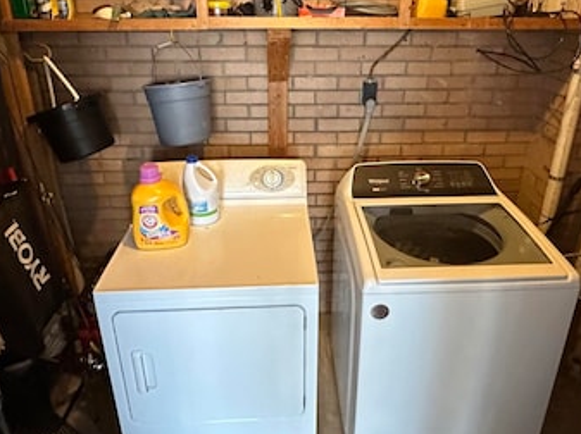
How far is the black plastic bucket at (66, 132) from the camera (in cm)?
166.0
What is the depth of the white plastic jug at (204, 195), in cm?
163.5
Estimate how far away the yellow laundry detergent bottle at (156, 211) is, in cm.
149.6
